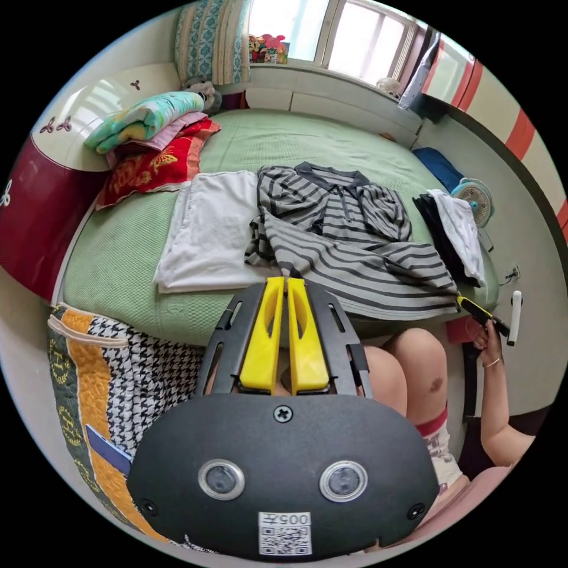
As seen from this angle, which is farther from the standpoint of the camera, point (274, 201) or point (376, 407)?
point (274, 201)

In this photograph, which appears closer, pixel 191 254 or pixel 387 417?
pixel 387 417

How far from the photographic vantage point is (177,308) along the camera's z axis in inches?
11.44

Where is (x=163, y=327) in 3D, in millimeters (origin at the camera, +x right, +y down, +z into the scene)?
(-252, 79, 283)

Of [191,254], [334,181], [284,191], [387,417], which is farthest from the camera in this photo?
[334,181]

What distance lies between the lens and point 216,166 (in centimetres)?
46.2

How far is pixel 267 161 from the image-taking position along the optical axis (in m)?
0.49

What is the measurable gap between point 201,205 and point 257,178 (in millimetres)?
180

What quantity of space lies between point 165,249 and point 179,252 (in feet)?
0.15

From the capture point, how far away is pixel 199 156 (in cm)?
45.9

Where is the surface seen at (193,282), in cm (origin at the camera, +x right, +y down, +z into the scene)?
(-18.2, -1.3, 30.1)

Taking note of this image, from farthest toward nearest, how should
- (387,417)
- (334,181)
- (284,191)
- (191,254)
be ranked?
(334,181) > (284,191) > (191,254) > (387,417)

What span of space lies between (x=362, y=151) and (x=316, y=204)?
27.07 inches

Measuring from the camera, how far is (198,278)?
0.31m

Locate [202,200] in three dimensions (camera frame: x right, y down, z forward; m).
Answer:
(-0.220, -0.231, 0.371)

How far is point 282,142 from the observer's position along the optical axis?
570 mm

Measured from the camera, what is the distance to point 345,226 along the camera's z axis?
0.41 m

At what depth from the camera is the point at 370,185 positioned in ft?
1.61

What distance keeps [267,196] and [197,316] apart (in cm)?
31.6

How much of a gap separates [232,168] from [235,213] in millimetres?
248

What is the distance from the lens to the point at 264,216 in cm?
34.2

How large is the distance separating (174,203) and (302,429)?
55.6 cm

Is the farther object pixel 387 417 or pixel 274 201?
pixel 274 201
